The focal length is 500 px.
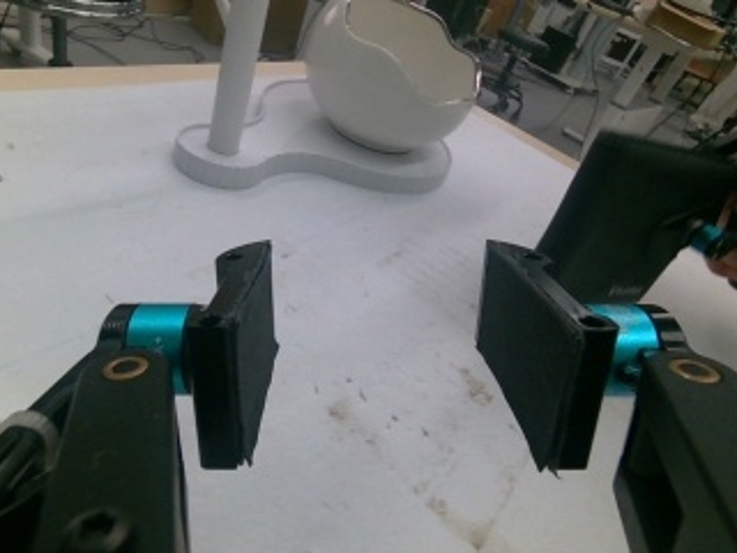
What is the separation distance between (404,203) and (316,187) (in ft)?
0.221

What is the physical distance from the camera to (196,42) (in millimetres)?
2394

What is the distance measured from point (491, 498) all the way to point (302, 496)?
77 mm

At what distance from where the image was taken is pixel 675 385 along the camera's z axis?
0.068m

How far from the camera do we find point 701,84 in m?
3.637

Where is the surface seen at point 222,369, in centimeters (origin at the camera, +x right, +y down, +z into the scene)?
(-2.3, 1.5, 7.9)

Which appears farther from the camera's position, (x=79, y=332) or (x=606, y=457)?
(x=606, y=457)

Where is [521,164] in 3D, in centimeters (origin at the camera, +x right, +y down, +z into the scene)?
(15.7, -11.6, 52.8)

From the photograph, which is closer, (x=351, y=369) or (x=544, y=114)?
(x=351, y=369)

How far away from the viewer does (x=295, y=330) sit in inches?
9.16

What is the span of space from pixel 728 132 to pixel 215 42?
2.608 metres

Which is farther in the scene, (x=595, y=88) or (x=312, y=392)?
(x=595, y=88)

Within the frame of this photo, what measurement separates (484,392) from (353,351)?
0.220ft

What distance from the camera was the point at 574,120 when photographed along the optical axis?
355.1cm

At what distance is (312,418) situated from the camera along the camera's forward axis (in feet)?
0.652

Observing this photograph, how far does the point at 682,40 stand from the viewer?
8.255 ft

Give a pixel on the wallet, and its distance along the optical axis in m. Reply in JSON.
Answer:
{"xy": [641, 226], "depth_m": 0.278}

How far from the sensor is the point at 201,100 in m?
0.387
